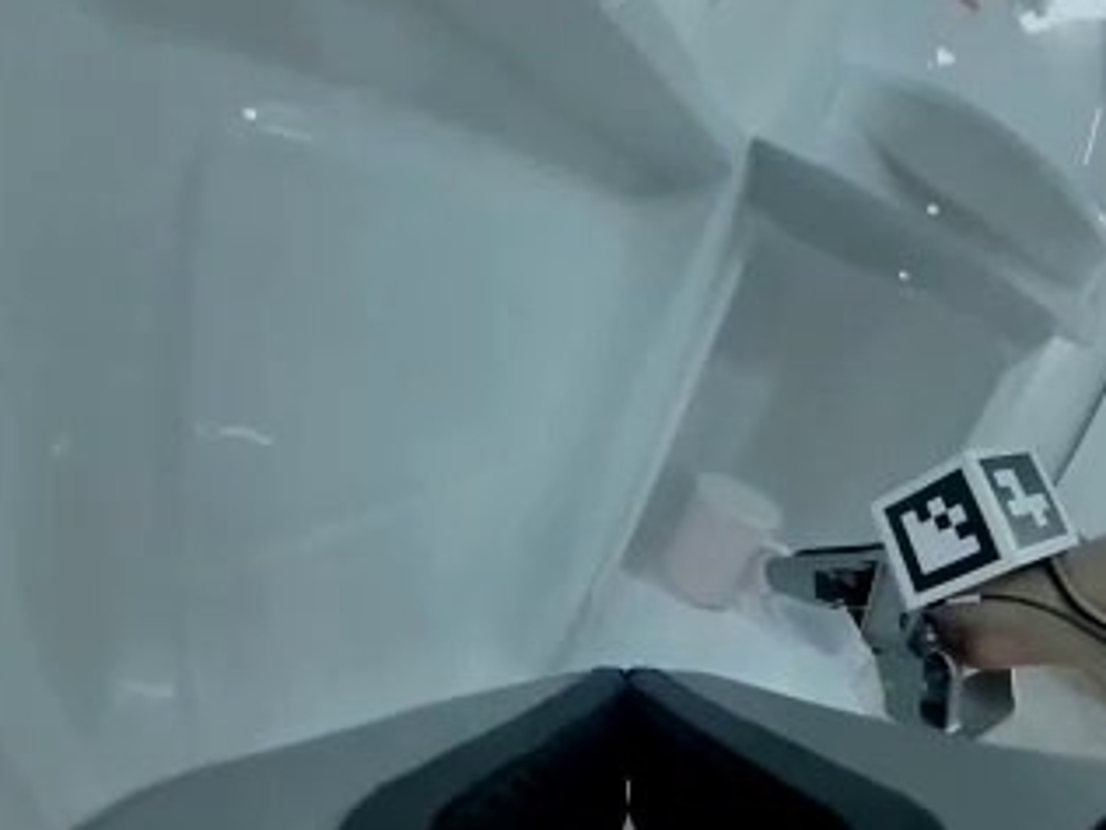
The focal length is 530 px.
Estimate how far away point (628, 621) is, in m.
0.400
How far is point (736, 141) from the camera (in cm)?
21.6
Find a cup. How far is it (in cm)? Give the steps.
Position in the image: (726, 530)
Edge pixels: (697, 605), (748, 486)
Size in pixels = sqrt((748 - 697)^2 + (605 - 486)^2) = 129 px
Actual size: about 11.1 cm
Distance = focal length * actual size / size in pixels = 530 * 11.1 / 129 = 45.6 cm
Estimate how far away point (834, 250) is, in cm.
28.6
